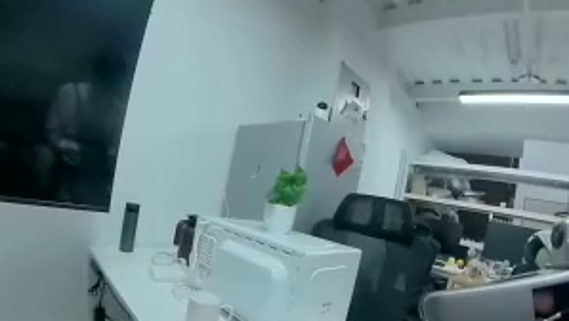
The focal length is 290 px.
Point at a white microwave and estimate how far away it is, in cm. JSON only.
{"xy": [289, 285], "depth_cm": 65.1}
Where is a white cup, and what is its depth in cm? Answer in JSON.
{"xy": [203, 312], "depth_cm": 65.6}
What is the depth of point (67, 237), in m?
1.12
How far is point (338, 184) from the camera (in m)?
1.42
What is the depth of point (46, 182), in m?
0.64
